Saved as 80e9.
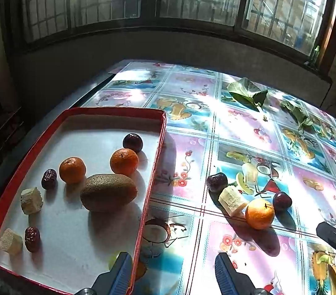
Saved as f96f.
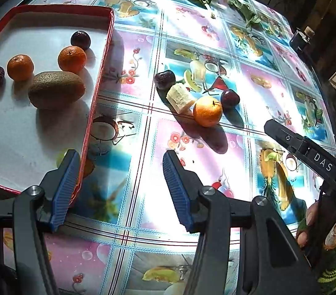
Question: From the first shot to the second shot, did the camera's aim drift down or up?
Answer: down

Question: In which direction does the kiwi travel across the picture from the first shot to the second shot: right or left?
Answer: left

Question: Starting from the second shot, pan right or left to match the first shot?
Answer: left

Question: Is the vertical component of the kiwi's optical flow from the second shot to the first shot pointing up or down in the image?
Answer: down

